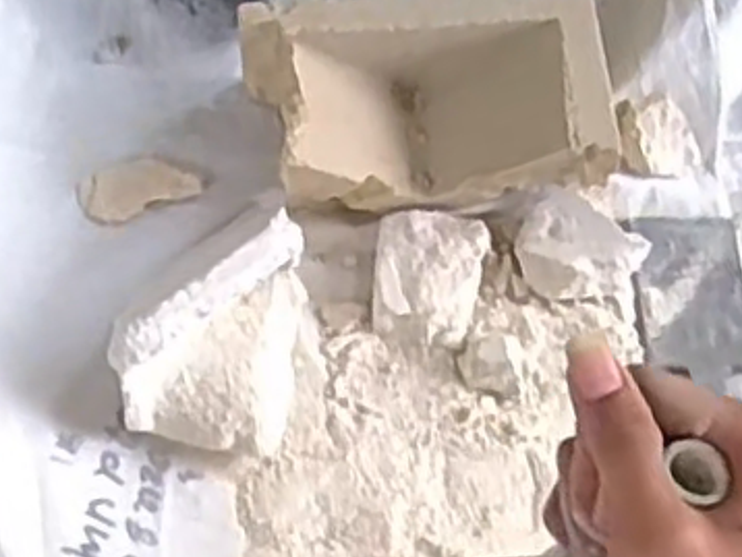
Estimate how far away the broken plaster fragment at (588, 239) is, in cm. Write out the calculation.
Opposite edges: (523, 217), (625, 287)
Real size ≈ 7.2 cm
Size in the image = √((625 − 523)² + (287 − 217)²) = 124 px
Focal length ≈ 1200 px
Distance from the camera = focal length × real size / size in the image = 1200 × 7.2 / 124 = 69.7 cm
